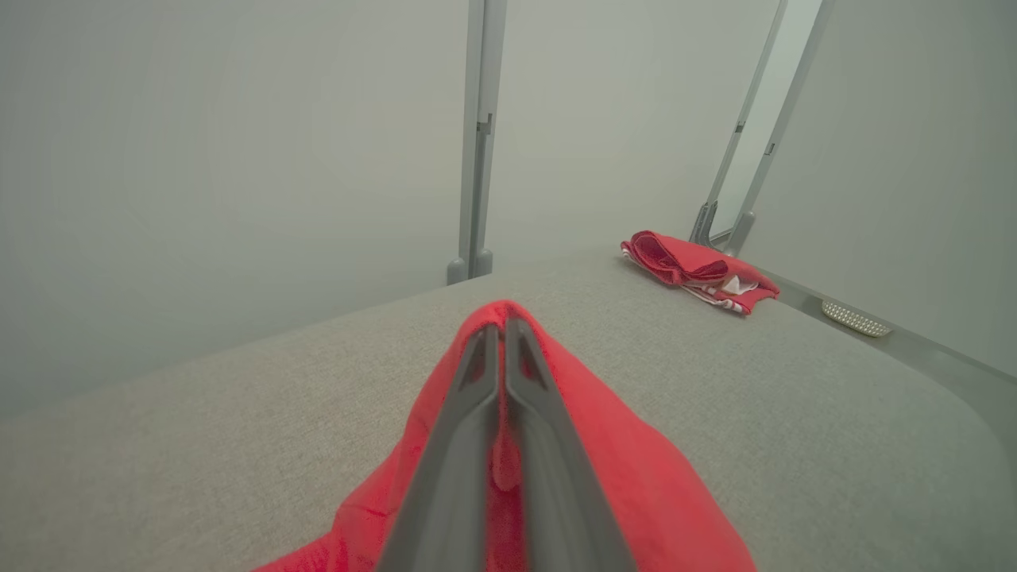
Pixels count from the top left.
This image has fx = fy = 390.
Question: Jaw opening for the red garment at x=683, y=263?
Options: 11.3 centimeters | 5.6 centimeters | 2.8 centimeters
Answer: 5.6 centimeters

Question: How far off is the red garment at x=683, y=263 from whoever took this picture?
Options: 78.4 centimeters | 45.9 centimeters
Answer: 45.9 centimeters

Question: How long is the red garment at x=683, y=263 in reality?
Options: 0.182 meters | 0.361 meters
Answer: 0.182 meters

